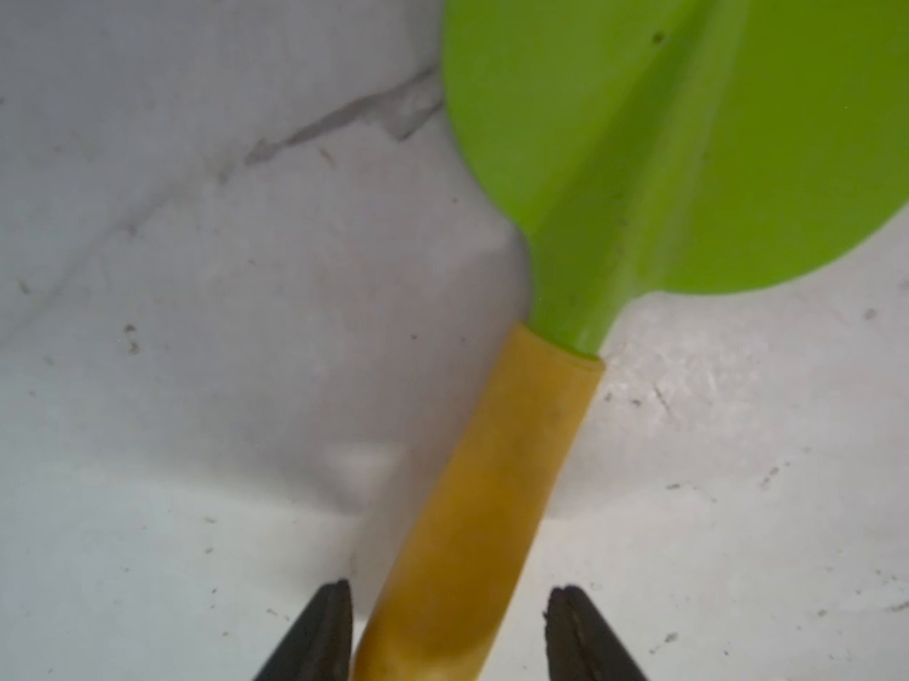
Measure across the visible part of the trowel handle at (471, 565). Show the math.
Physical size: about 2.1 cm
Edges: (408, 538), (516, 585)
Size in the image = sqrt((516 - 408)^2 + (585 - 538)^2) = 118 px
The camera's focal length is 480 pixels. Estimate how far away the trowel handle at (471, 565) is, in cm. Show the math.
Depth = focal length * physical size / size in the image = 480 * 2.1 / 118 = 8.5 cm
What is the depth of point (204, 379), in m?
0.09
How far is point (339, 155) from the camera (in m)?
0.07
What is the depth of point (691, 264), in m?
0.08
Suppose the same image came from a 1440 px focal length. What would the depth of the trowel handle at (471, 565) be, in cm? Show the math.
Depth = focal length * physical size / size in the image = 1440 * 2.1 / 118 = 25.6 cm
